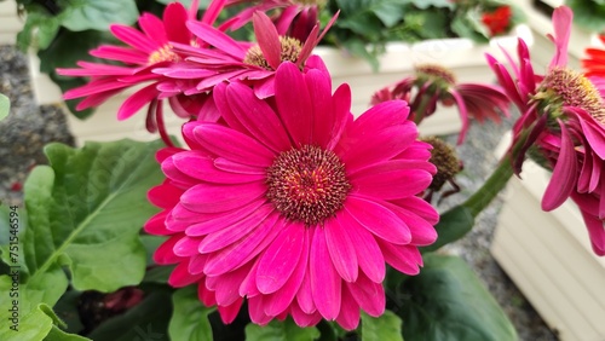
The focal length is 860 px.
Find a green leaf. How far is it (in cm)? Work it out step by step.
Location: (69, 58)
Edges: (65, 103), (79, 32)
Size in pixels = sqrt((79 - 65)**2 + (103 - 32)**2) = 72 px
Actual size ~ 4.5 cm
Depth = focal length * actual size / size in pixels = 860 * 4.5 / 72 = 53.8 cm
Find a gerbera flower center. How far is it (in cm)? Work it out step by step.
Location: (307, 184)
Edges: (268, 177), (347, 191)
Size in pixels = sqrt((347 - 268)**2 + (191 - 177)**2) = 80 px
Actual size ~ 2.9 cm
Depth = focal length * actual size / size in pixels = 860 * 2.9 / 80 = 31.2 cm
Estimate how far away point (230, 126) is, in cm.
28.9
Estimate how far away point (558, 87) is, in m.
0.315
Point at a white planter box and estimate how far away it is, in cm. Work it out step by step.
Location: (339, 69)
Edges: (41, 102), (531, 40)
Size in pixels = sqrt((531 - 41)**2 + (102 - 40)**2) = 494 px
Actual size ~ 34.8 cm
Depth = focal length * actual size / size in pixels = 860 * 34.8 / 494 = 60.6 cm
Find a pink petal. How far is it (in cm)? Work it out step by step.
Location: (209, 169)
Edges: (172, 160), (263, 179)
Size in pixels = sqrt((263 - 172)**2 + (179 - 160)**2) = 93 px
Actual size ~ 3.1 cm
Depth = focal length * actual size / size in pixels = 860 * 3.1 / 93 = 28.7 cm
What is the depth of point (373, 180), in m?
0.286
